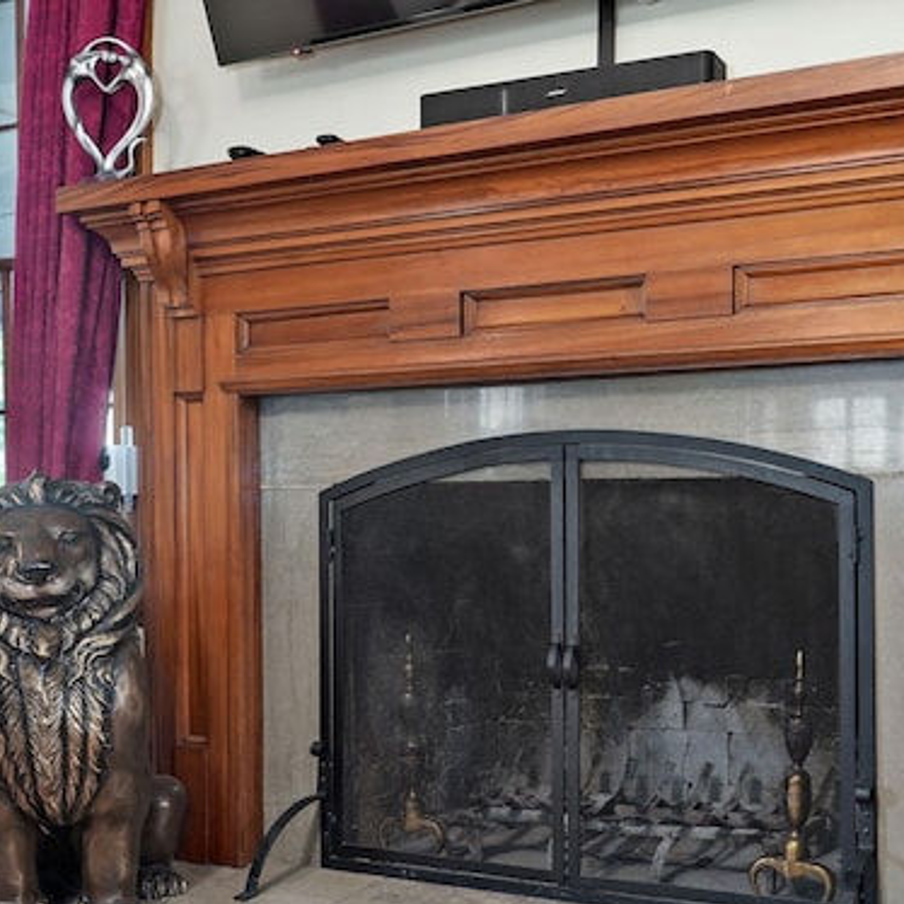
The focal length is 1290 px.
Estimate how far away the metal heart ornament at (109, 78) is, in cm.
314.3
